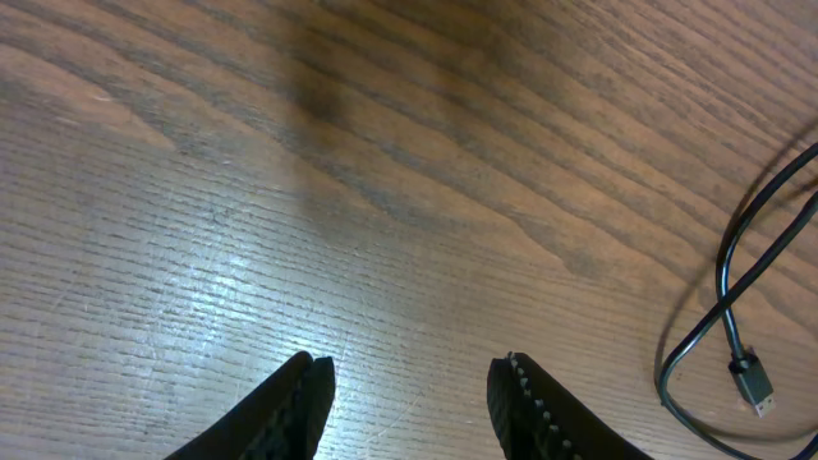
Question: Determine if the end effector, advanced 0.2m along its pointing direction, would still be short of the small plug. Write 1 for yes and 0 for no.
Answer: 0

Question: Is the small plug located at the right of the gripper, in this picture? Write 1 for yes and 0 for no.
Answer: 1

